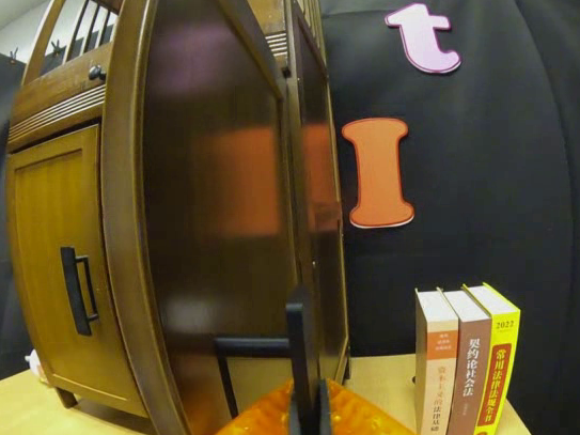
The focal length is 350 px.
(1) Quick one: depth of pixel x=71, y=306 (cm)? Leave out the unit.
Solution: 39.4
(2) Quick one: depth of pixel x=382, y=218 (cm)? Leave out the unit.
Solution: 80.3
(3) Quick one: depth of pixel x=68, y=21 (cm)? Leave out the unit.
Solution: 107.4
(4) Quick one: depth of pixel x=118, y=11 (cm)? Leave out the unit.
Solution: 74.2
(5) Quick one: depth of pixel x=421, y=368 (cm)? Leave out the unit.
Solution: 44.4
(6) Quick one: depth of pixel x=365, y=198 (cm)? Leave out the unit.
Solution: 80.9
